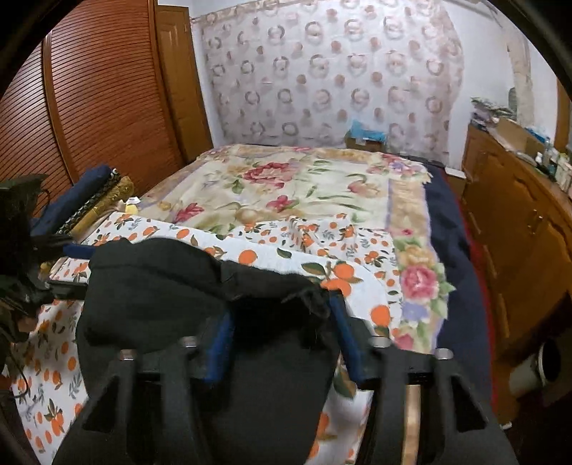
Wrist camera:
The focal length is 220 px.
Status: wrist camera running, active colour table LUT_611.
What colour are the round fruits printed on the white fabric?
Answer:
Orange
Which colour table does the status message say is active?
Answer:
The active colour table is LUT_611.
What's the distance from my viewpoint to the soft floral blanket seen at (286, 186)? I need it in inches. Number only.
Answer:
36.0
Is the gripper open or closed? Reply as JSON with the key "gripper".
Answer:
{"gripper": "open"}
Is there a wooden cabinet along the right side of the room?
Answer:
Yes, a wooden cabinet stands along the right side.
